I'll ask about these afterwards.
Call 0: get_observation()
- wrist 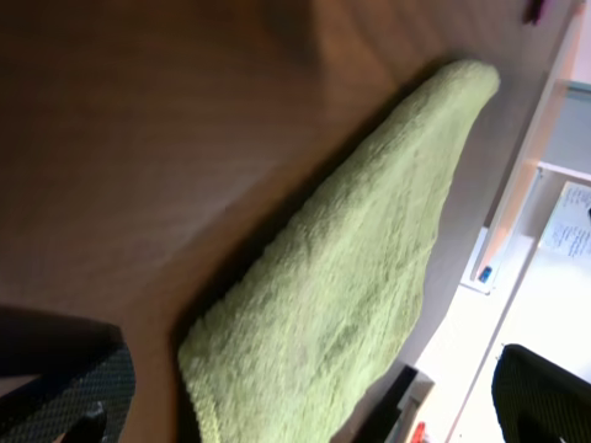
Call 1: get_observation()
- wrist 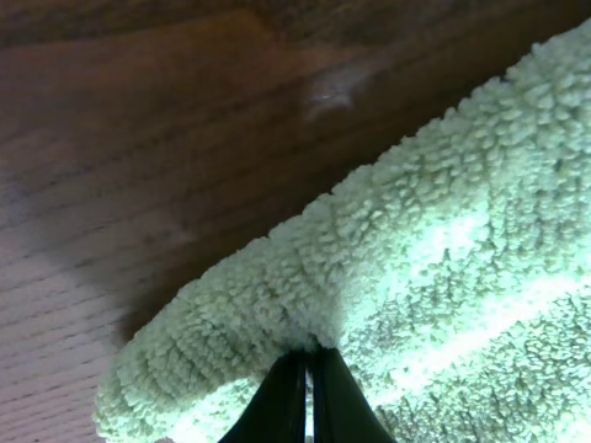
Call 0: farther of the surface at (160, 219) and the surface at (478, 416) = The surface at (478, 416).
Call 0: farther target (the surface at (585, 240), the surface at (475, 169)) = The surface at (585, 240).
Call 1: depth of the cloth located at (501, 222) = 7.1 centimetres.
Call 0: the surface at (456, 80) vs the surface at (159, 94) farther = The surface at (456, 80).
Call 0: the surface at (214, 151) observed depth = 9.9 centimetres.
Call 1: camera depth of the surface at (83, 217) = 7.0 centimetres.
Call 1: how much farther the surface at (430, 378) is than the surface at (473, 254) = 2.5 centimetres.
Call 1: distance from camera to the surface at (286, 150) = 6.6 centimetres.
